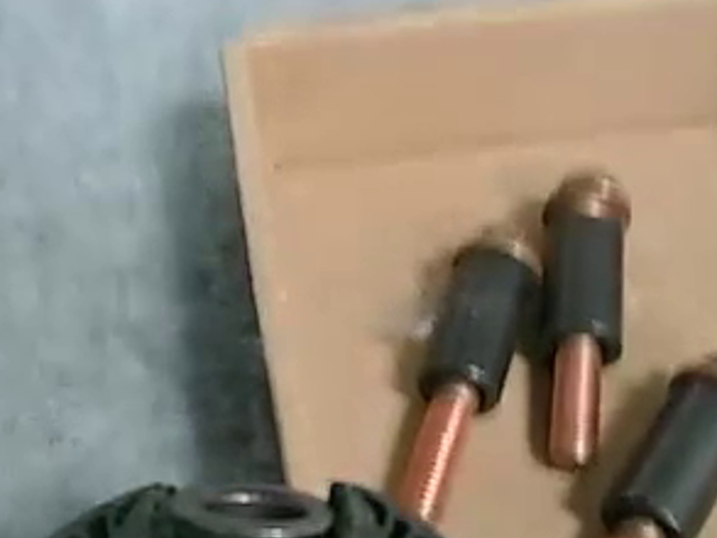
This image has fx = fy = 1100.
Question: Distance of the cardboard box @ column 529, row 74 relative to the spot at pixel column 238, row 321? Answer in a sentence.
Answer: Measured in 3D, the distance from the spot at pixel column 238, row 321 to the cardboard box @ column 529, row 74 is 9.7 cm.

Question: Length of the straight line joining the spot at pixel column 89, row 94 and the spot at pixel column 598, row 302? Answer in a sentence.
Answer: Measured in 3D, the distance from the spot at pixel column 89, row 94 to the spot at pixel column 598, row 302 is 15.5 cm.

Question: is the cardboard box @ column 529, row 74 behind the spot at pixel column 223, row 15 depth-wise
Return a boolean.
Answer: False

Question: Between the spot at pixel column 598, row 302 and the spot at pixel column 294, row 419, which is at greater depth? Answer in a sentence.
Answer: Of the spot at pixel column 598, row 302 and the spot at pixel column 294, row 419, the more remote from the camera is the spot at pixel column 598, row 302.

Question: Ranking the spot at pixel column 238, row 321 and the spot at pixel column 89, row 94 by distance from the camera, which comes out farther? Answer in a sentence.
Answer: Of the spot at pixel column 238, row 321 and the spot at pixel column 89, row 94, the camera is farther from the spot at pixel column 89, row 94.

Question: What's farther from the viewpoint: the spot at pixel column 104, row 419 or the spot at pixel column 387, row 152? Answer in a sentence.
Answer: Depth comparison of the spot at pixel column 104, row 419 and the spot at pixel column 387, row 152: the farther is the spot at pixel column 387, row 152.

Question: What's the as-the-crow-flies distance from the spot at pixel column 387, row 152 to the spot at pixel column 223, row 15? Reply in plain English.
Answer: Straight-line distance, the spot at pixel column 387, row 152 to the spot at pixel column 223, row 15: 8.0 cm.

